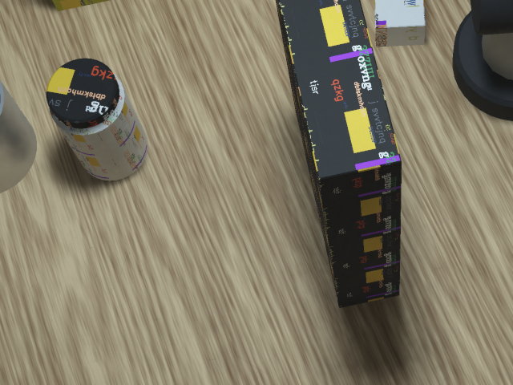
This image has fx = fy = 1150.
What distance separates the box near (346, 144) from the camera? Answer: 28.4 inches
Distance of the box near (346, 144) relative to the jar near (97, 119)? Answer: 11.4 inches
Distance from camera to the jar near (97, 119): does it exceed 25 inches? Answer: Yes
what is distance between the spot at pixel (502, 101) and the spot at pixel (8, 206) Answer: 17.9 inches
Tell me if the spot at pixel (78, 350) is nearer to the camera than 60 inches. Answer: Yes
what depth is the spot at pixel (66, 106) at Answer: 37.1 inches
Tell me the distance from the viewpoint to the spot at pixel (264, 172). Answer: 40.9 inches
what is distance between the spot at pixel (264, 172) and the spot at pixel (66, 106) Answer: 7.7 inches
